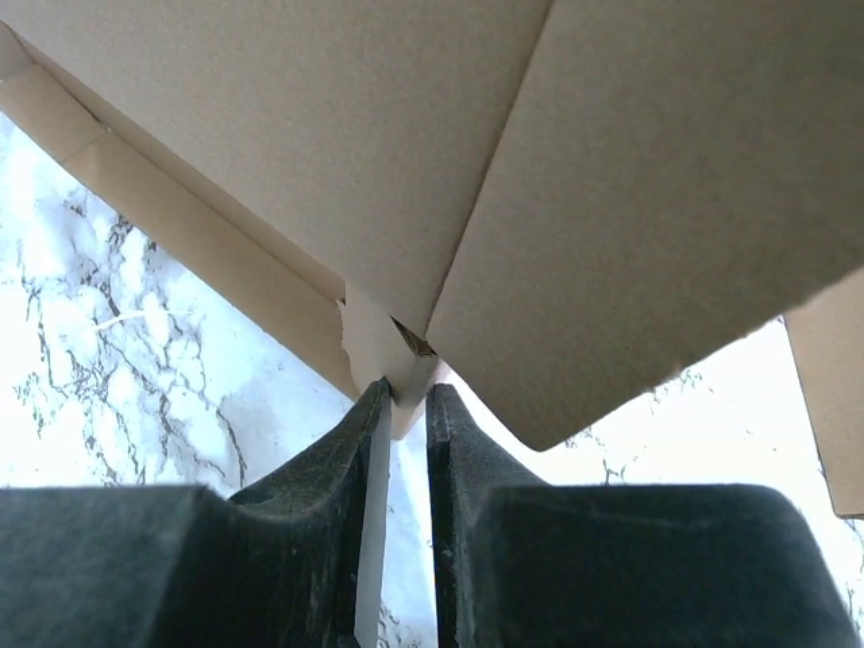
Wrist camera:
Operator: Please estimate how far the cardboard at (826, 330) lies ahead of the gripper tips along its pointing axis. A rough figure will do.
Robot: 3 inches
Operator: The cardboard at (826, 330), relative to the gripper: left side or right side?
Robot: right
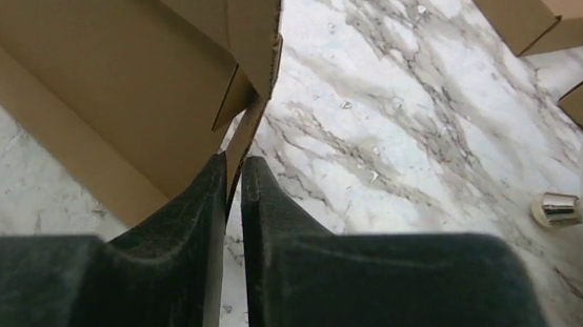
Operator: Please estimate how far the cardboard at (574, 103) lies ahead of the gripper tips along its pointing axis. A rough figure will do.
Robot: 6 inches
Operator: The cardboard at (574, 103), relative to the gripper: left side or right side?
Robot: right
